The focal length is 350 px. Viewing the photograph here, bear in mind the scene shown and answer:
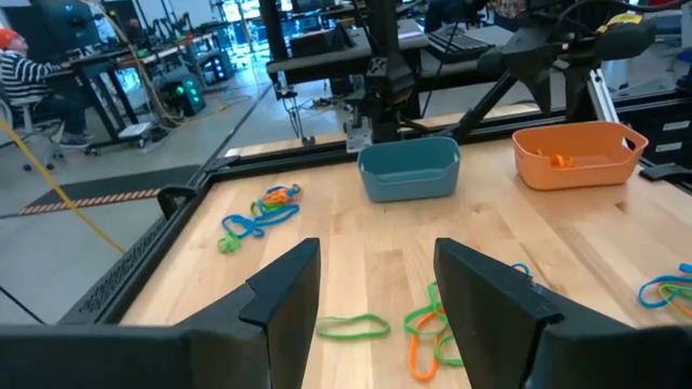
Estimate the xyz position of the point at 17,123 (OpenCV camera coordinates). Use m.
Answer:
(-3.358, -0.754, 3.520)

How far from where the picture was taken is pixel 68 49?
137.68 inches

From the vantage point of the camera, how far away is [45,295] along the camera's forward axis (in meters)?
1.883

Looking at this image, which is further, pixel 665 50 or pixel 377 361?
pixel 665 50

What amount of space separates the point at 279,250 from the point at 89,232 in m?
2.571

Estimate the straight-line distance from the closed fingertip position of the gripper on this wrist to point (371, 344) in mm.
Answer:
255

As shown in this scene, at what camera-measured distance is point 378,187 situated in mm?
526

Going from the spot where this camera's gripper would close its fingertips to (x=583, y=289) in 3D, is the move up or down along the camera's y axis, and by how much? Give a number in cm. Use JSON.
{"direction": "down", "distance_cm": 7.2}

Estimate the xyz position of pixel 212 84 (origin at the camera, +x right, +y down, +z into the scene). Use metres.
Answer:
(-1.924, -1.597, 4.920)

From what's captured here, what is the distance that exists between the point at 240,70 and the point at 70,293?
152.01 inches

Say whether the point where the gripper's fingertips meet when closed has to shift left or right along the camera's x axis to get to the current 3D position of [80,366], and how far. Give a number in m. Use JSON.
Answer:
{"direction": "left", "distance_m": 0.037}

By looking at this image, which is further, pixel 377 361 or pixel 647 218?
pixel 647 218

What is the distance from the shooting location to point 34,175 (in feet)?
11.762

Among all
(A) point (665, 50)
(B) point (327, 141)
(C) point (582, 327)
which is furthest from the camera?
(A) point (665, 50)

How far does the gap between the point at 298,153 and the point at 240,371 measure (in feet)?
2.331

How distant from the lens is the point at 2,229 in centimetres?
266.5

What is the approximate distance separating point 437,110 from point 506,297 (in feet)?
3.219

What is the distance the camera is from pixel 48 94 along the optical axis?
3.547 metres

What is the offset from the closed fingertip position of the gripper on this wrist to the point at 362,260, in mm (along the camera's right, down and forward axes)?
(7, 59, 327)

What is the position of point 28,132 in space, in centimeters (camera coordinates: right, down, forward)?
(-330.7, -67.8, 358.0)

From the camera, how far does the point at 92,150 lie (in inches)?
150.93

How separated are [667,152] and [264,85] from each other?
16.276 feet

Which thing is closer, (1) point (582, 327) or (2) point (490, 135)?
(1) point (582, 327)

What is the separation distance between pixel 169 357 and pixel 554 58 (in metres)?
0.464

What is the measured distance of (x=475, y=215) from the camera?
18.79 inches

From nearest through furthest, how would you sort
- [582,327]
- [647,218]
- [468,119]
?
[582,327] < [647,218] < [468,119]

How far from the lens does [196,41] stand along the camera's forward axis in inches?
179.35
